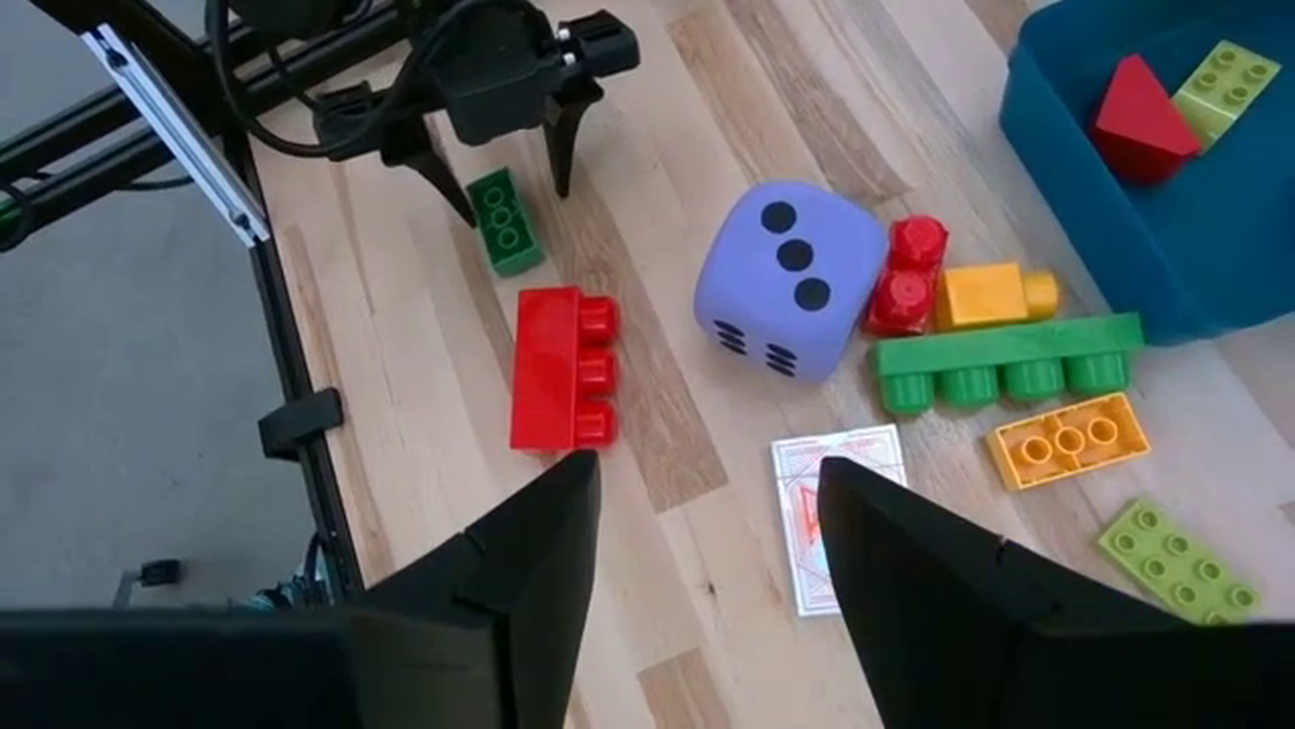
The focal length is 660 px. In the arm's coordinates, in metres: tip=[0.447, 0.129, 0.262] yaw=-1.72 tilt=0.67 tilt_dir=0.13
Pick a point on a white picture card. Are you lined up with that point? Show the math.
White picture card: at (802, 523)
Spot straight below the gripper: (769, 532)
Offset right in the picture ≈ 0.018 m
Offset up in the picture ≈ 0.004 m
Picture right, in the arm's axes = (cos(yaw), sin(yaw)) = (cos(-1.72), sin(-1.72)) = (-0.149, -0.989)
Picture up, in the arm's axes = (-sin(yaw), cos(yaw)) = (0.989, -0.149)
Move = offset right · picture right + offset up · picture up = 0.018 · (-0.149, -0.989) + 0.004 · (0.989, -0.149) = (0.001, -0.018) m
Target = tip + move = (0.447, 0.129) + (0.001, -0.018) = (0.448, 0.111) m
Length of the move = √(0.001² + (-0.018)²) = 0.018 m
Lined up (within 0.02 m)? 0.018 < 0.02, so yes
